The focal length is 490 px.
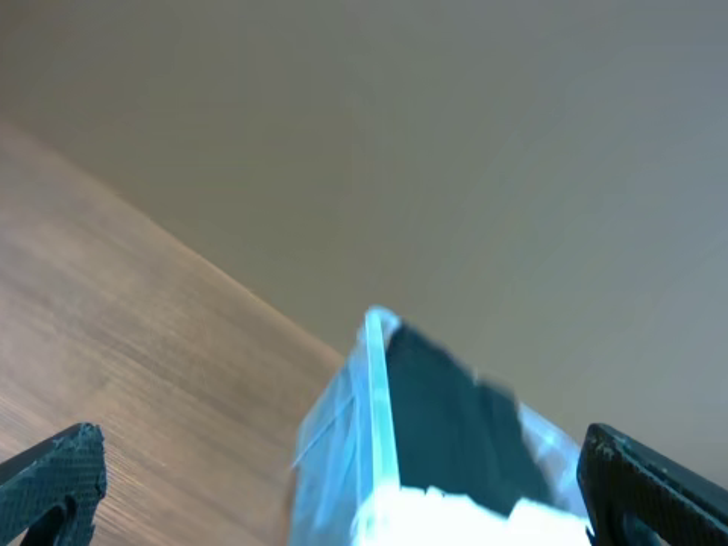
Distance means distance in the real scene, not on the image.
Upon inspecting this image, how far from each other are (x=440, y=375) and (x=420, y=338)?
0.038 m

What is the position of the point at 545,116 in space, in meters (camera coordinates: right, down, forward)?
(0.205, -0.178, 0.564)

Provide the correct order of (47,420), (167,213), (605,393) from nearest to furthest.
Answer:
(47,420) → (167,213) → (605,393)

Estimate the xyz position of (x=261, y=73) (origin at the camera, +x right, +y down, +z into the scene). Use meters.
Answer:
(-0.118, -0.229, 0.560)

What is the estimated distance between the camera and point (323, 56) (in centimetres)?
55.2

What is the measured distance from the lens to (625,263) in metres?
0.615

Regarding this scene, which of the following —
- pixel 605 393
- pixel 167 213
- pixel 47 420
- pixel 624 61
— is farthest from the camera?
pixel 605 393

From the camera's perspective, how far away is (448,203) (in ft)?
1.965

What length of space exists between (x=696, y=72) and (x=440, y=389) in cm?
45.5

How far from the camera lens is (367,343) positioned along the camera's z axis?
39.2 cm

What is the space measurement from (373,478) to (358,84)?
44.1 cm

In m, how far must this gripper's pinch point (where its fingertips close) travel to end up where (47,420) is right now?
0.290

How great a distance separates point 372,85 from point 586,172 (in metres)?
0.268

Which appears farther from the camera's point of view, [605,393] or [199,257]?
[605,393]

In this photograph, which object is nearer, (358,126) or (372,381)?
(372,381)

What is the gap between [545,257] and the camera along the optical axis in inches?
24.25

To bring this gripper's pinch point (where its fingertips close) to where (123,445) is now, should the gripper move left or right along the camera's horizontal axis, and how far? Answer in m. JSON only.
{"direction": "left", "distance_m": 0.158}

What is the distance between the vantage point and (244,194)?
603 millimetres

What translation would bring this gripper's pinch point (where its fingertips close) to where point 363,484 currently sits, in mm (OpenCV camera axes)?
(4, 84, 179)

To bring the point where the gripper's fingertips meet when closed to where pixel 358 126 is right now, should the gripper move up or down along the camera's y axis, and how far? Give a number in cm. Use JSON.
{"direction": "up", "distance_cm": 20.4}

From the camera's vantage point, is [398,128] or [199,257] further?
[199,257]

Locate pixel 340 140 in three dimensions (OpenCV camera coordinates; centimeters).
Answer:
(-2.8, -15.6, 58.0)

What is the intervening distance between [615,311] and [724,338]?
148mm

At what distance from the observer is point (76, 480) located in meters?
0.084

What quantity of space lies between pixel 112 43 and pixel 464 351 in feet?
1.874

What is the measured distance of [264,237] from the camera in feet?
2.030

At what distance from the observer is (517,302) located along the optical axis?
0.635 m
